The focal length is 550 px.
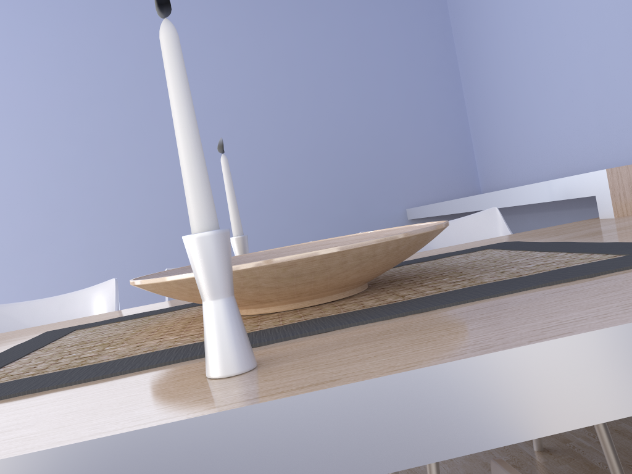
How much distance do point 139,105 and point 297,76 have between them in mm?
886

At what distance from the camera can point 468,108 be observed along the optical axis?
3156 millimetres

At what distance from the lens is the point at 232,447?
368mm

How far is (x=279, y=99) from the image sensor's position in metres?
3.08

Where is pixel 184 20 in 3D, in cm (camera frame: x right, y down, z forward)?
(-72, -120, 302)

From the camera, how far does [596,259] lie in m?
0.72

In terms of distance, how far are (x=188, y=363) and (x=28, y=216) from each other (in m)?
2.79

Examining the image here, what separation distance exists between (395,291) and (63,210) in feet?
8.66

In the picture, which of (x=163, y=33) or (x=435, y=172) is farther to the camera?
(x=435, y=172)

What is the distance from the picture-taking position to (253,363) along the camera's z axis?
473mm

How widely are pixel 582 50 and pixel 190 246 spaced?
2.07 metres

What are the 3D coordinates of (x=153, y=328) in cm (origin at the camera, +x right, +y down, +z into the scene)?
(-26, 14, 86)

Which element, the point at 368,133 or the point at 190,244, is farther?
the point at 368,133

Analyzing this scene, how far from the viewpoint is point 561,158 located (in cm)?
232

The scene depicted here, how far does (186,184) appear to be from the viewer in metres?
0.47

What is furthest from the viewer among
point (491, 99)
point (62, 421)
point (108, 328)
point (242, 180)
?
point (242, 180)

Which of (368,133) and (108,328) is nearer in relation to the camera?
(108,328)

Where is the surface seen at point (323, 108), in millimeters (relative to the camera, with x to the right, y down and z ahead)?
(44, -730, 3104)

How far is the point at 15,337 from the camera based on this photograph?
3.69ft

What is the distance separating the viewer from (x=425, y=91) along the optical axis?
10.4 feet

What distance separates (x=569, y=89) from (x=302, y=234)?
1.53 meters

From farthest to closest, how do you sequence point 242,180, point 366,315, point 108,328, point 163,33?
point 242,180 → point 108,328 → point 366,315 → point 163,33

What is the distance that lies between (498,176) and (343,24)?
1221 mm
